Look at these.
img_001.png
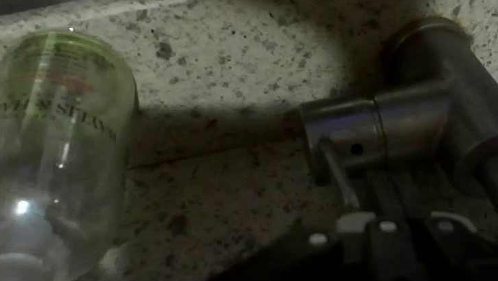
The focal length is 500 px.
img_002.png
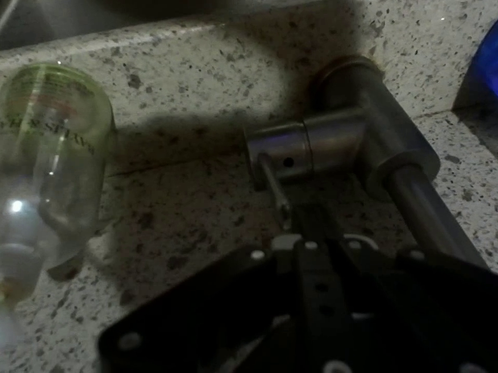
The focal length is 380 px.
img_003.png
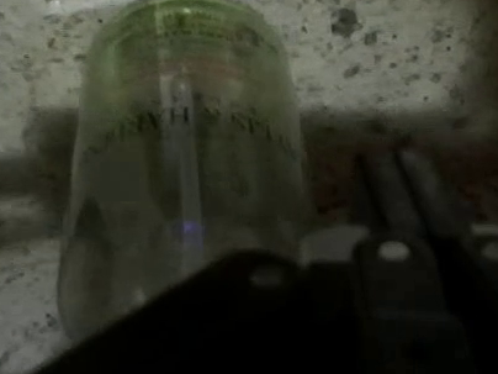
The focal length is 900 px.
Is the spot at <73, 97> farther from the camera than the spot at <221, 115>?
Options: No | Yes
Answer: Yes
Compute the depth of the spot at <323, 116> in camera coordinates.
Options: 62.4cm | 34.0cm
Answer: 34.0cm
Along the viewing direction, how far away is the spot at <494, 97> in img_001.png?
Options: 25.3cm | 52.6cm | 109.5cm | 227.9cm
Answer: 25.3cm
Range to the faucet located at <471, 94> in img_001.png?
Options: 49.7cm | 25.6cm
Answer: 25.6cm
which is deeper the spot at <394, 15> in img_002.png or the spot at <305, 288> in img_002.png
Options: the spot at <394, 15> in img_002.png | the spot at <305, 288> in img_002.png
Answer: the spot at <394, 15> in img_002.png
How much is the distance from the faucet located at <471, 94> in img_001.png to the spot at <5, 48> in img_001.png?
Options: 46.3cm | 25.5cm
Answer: 25.5cm
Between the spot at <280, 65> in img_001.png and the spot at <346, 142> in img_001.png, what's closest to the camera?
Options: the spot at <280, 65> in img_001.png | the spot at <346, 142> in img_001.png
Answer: the spot at <346, 142> in img_001.png
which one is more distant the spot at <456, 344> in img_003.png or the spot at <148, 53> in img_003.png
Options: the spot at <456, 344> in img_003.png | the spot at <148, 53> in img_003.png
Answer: the spot at <148, 53> in img_003.png
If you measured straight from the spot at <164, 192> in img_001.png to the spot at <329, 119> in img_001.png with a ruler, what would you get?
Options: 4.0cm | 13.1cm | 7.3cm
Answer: 13.1cm
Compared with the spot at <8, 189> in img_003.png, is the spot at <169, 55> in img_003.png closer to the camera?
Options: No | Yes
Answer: Yes
